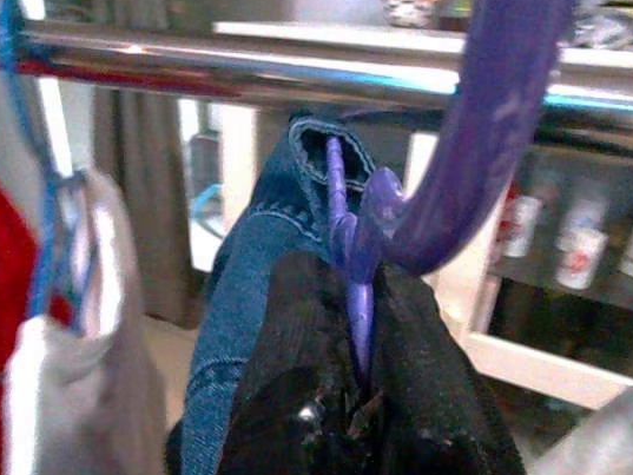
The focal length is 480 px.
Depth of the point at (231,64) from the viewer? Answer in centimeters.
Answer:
13.8 cm
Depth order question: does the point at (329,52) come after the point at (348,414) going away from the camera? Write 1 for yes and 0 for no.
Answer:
1
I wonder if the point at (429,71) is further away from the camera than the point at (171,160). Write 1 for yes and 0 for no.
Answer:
0
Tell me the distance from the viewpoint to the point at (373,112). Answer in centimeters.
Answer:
13.2 cm
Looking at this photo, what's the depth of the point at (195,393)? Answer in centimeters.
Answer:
11.6 cm
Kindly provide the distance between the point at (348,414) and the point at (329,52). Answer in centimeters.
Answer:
10.1 cm
